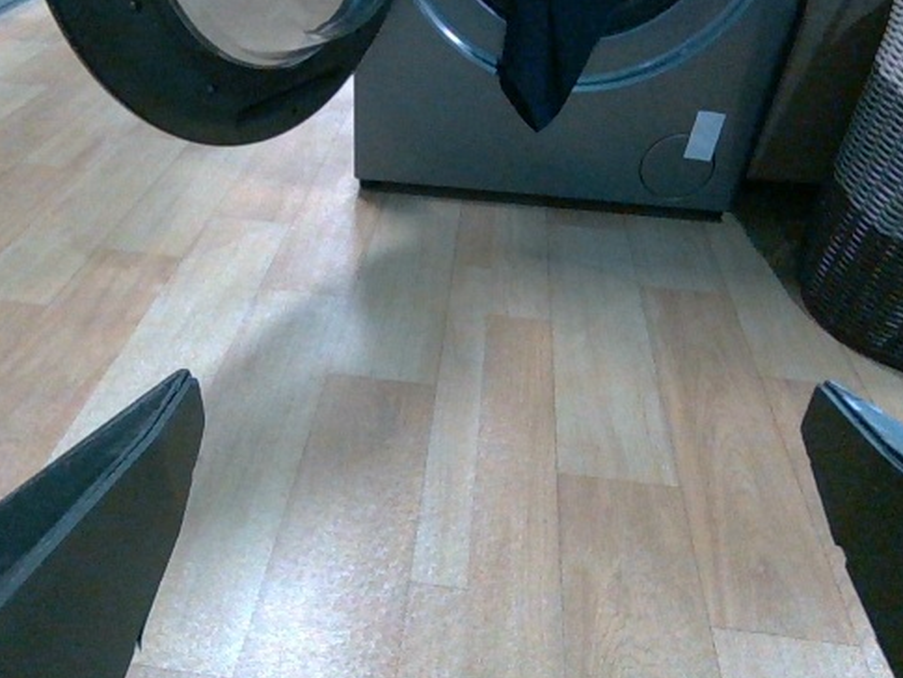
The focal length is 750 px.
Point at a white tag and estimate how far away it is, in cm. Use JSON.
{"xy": [708, 131], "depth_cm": 110.5}
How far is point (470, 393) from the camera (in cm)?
85.2
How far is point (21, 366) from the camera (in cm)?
84.5
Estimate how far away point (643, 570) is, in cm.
67.1
